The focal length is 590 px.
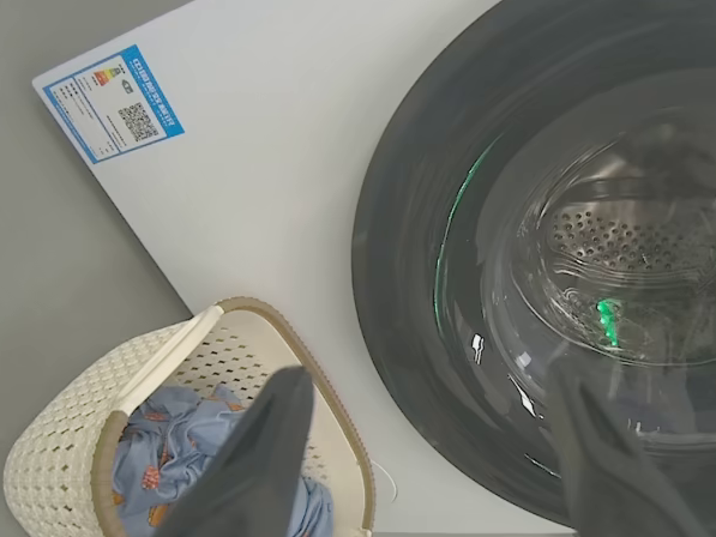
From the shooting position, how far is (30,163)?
51.7 cm

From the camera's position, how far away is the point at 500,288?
48.0 centimetres

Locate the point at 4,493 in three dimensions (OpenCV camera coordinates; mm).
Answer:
(-249, 160, 450)

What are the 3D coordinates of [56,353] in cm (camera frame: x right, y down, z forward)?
(-23.7, 6.8, 50.5)

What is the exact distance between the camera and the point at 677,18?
305 mm

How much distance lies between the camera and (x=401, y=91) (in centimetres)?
39.8

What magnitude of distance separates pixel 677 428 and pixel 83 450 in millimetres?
456

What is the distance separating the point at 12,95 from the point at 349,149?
28.6 centimetres

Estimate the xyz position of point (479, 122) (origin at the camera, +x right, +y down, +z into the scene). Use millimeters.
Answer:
(77, -93, 372)

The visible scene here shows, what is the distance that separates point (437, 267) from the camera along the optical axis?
0.44 m

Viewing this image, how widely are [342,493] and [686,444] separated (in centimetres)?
33.1

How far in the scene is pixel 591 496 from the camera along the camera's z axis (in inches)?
3.18

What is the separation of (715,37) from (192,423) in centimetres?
43.5

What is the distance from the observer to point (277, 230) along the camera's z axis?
50.0 cm

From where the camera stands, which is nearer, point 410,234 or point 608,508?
point 608,508

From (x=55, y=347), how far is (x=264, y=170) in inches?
8.65

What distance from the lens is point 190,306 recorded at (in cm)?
58.9

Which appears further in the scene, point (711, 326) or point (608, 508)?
point (711, 326)

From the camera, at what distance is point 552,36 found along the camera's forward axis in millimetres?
329

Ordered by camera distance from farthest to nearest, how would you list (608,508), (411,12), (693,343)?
(693,343), (411,12), (608,508)

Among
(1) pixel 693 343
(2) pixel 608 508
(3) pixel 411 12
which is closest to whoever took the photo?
(2) pixel 608 508

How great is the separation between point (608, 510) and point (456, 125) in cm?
32.4

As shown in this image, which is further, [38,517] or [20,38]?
[20,38]
